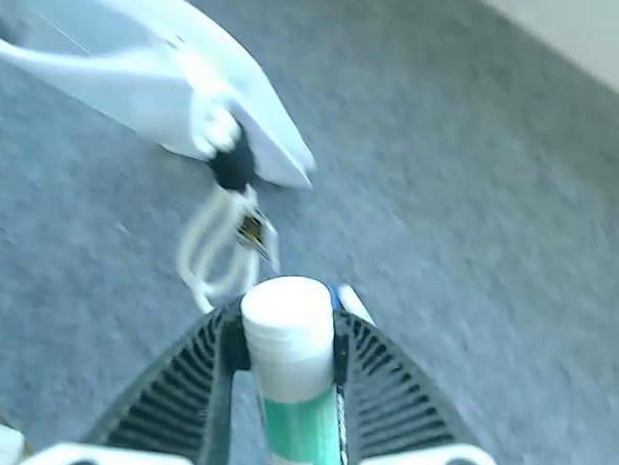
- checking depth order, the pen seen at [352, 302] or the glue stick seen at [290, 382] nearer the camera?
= glue stick
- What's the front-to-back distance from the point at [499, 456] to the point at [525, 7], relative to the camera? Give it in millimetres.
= 148
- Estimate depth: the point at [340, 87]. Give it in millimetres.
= 393
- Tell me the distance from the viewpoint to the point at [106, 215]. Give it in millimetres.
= 331
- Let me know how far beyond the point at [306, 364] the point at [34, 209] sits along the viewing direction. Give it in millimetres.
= 212
